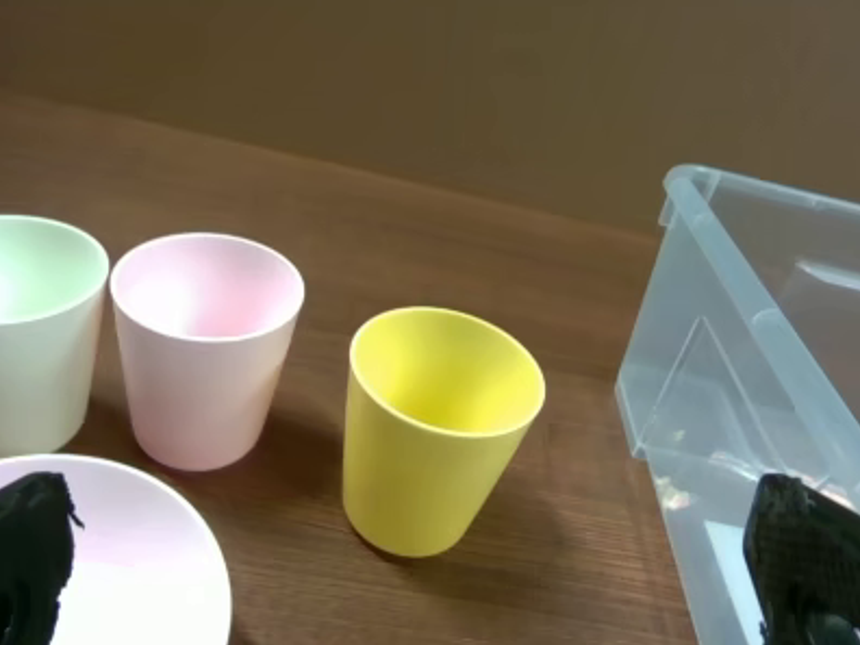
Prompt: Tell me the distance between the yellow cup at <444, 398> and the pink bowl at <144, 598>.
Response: Best guess: 14.3 cm.

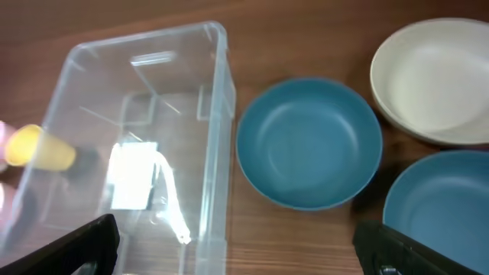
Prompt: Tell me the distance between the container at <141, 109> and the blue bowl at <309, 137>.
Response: Best guess: 32.5 cm.

